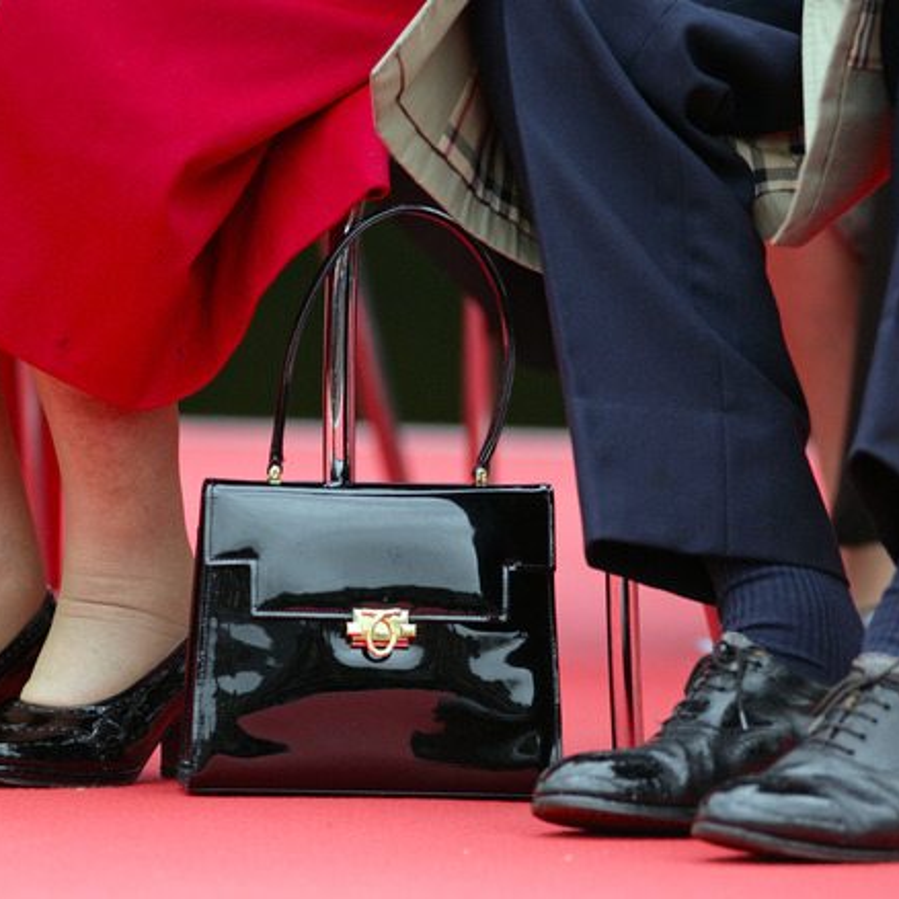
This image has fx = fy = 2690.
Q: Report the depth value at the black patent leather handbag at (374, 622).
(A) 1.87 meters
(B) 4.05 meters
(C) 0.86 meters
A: A
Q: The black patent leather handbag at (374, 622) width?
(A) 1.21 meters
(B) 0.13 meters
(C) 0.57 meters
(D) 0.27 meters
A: D
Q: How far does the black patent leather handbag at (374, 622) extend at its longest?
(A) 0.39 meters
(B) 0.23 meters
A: A
